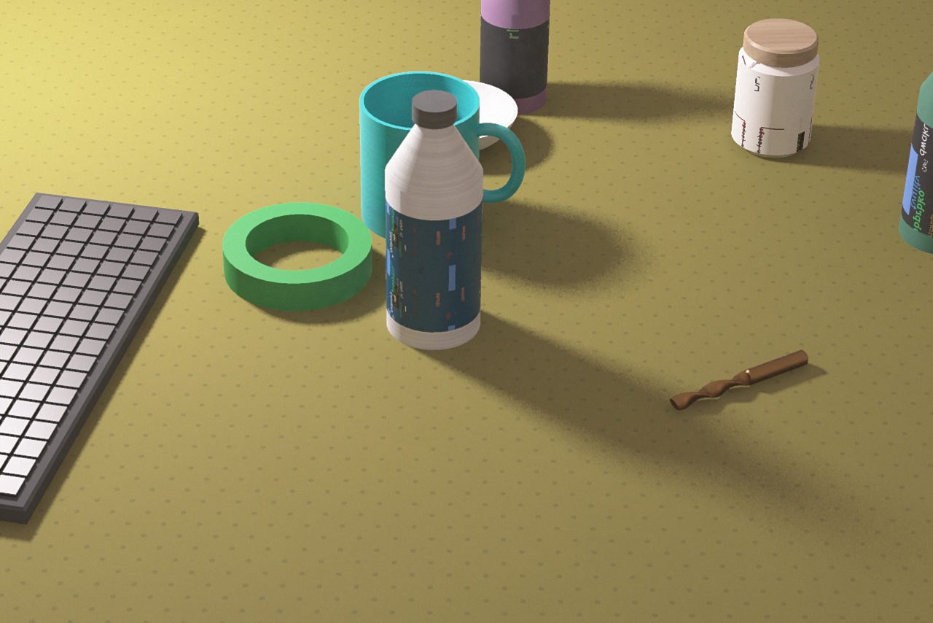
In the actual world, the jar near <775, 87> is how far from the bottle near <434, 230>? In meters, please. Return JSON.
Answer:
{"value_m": 0.38}
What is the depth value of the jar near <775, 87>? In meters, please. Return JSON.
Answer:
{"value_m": 1.68}
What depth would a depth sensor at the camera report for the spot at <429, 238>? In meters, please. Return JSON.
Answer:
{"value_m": 1.45}
